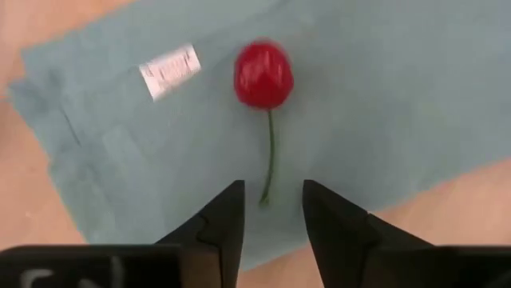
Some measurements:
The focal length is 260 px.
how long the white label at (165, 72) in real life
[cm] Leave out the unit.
2.5
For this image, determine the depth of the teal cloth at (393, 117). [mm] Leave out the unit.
106
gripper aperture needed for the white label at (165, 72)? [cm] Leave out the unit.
1.4
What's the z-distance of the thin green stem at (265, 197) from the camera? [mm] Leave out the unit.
113
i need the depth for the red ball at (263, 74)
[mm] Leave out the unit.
92
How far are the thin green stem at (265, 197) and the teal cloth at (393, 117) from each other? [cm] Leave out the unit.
6.3
